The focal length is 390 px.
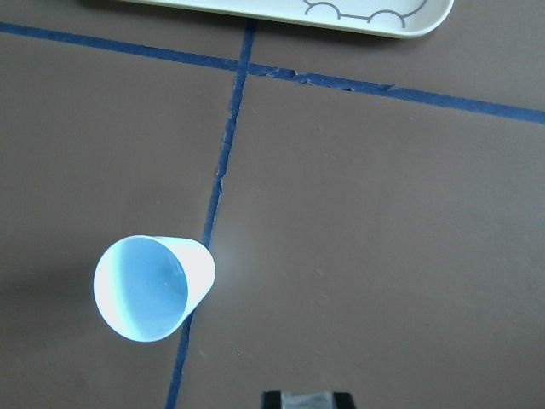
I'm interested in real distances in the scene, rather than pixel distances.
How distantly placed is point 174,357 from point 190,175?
0.17 metres

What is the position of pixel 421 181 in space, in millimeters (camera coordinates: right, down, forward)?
(123, -18, 329)

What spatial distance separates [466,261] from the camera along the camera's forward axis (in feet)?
1.06

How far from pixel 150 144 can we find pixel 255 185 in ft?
0.36

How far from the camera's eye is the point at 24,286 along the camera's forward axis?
40.2cm

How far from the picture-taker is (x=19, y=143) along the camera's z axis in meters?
0.40

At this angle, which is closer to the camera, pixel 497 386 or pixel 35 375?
pixel 497 386

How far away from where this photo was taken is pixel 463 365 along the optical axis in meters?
0.32

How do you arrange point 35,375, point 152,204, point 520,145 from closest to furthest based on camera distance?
point 520,145, point 152,204, point 35,375

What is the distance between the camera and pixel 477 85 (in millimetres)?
320

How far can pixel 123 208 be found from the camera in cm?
38.1

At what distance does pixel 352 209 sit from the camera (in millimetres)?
339

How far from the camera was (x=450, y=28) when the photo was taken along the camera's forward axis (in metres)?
0.32

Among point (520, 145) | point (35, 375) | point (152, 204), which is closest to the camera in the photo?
point (520, 145)

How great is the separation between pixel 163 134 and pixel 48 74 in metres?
0.14

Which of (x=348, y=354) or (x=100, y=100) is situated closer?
(x=348, y=354)

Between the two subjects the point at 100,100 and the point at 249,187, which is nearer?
the point at 249,187

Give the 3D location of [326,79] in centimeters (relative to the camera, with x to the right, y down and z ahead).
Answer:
(4.6, -10.7, 34.2)

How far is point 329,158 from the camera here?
0.34 metres

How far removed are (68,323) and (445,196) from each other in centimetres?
37.5

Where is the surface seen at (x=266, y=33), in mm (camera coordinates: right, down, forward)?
(-6, -152, 352)

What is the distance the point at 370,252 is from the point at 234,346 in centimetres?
15.0

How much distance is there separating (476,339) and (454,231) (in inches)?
3.54
